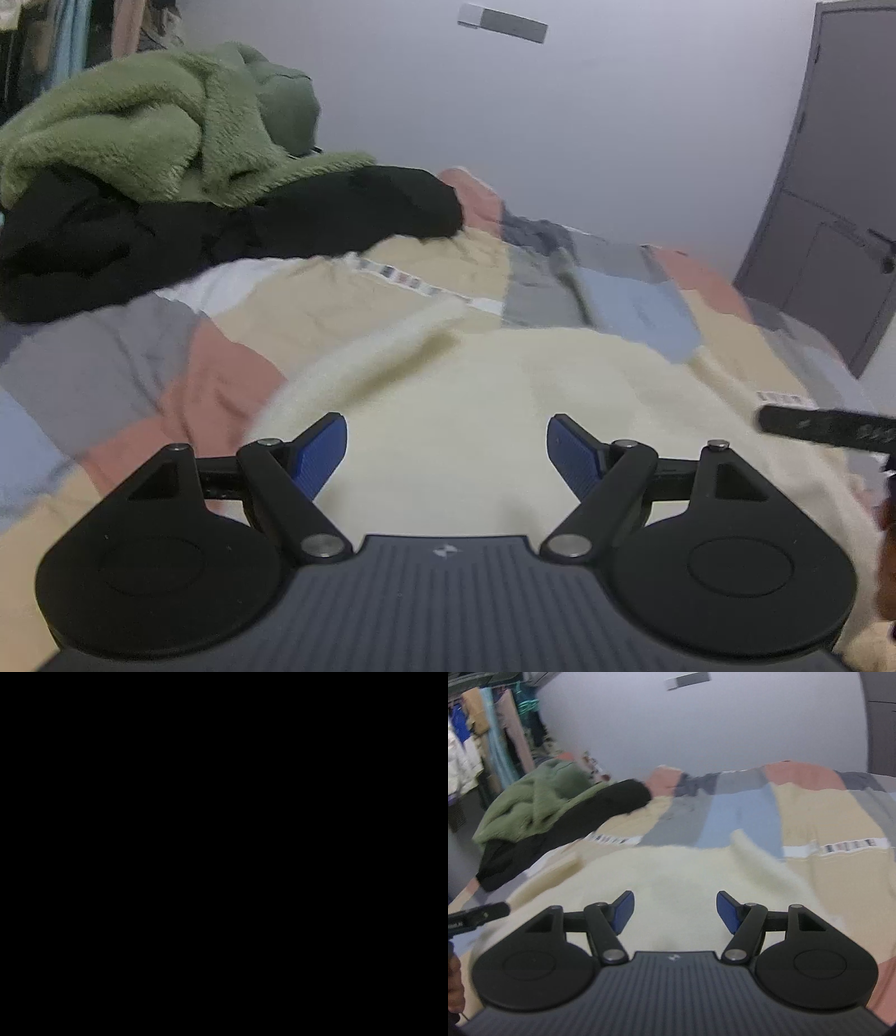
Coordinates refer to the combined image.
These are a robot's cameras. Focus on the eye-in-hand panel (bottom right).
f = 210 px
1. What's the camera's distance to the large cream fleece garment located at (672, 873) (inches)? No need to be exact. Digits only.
11
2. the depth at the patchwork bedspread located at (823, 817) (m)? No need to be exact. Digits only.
0.35
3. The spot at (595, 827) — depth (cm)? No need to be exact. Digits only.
58
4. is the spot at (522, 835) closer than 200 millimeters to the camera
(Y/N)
N
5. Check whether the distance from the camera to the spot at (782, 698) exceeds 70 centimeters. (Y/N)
Y
